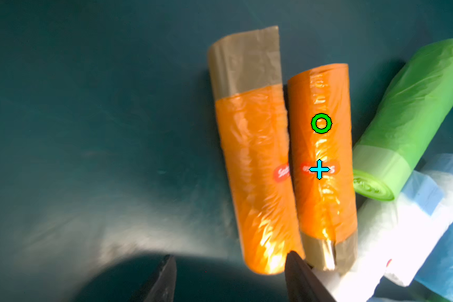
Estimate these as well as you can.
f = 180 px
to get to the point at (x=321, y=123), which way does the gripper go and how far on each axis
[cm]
6.2cm to the right, 5.3cm up and 5.1cm forward from the fingertips.

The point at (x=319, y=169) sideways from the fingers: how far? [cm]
For the point at (x=319, y=169): 6.3cm to the right.

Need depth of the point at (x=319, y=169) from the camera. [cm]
It's 12.2cm away.

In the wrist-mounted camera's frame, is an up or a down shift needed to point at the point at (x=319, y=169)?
Camera frame says up.

